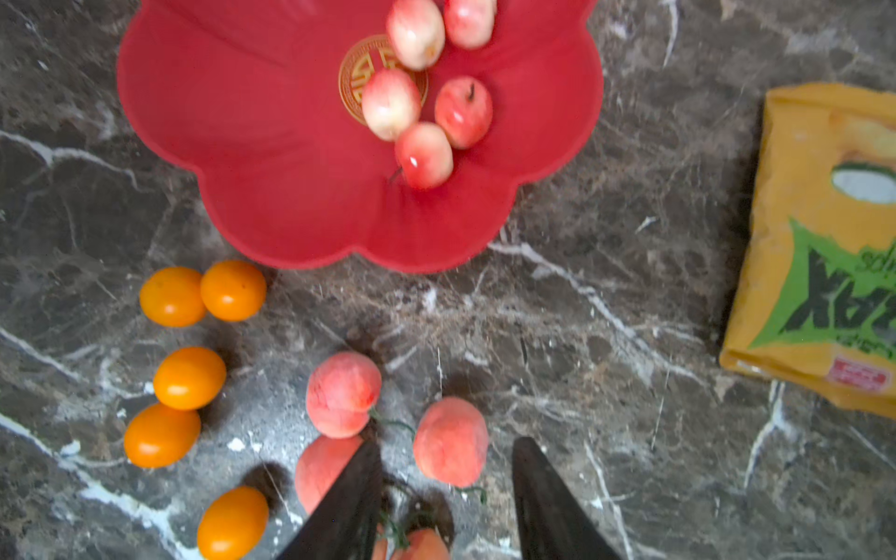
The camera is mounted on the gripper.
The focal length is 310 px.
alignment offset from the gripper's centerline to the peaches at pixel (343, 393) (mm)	left by 55, down by 35
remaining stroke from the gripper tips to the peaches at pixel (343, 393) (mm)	58
